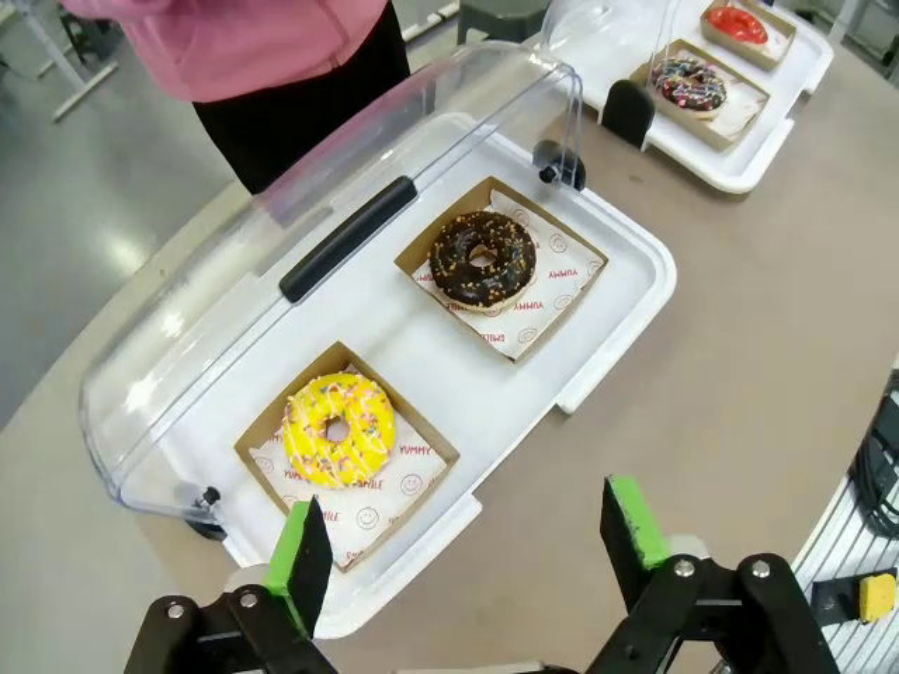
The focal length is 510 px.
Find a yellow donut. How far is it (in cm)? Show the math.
Pixel: (326, 462)
Edges: (332, 375), (345, 484)
Span in pixels = √((345 − 332)² + (484 − 375)²) = 110 px
Physical span ≈ 8.8 cm
Depth = focal length × physical span ÷ span in pixels = 510 × 8.8 ÷ 110 = 40.8 cm
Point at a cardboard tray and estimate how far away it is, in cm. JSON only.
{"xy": [339, 357], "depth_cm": 42.4}
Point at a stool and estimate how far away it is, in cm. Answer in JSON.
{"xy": [507, 20], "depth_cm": 135.9}
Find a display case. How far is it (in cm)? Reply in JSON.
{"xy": [301, 277], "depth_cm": 25.7}
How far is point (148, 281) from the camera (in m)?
1.58
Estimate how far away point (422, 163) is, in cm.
28.3
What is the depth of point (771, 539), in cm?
36.1
